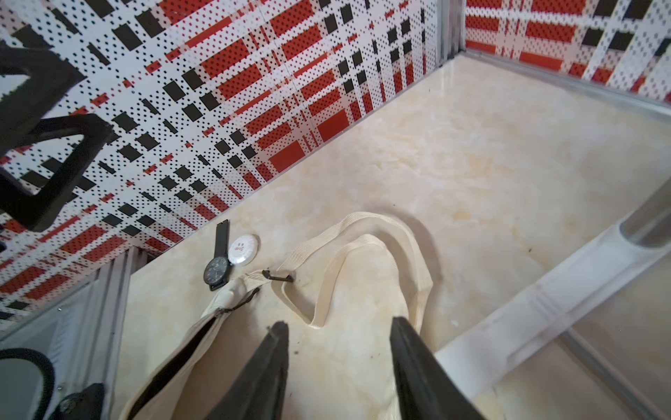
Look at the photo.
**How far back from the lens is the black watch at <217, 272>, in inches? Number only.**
13.1

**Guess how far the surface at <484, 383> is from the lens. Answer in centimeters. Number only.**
15.7

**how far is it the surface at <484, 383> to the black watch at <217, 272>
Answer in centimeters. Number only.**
32.3

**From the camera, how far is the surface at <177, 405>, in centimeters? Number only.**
25.9

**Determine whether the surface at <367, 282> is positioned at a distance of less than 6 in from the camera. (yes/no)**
no

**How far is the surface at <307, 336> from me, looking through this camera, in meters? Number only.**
0.254

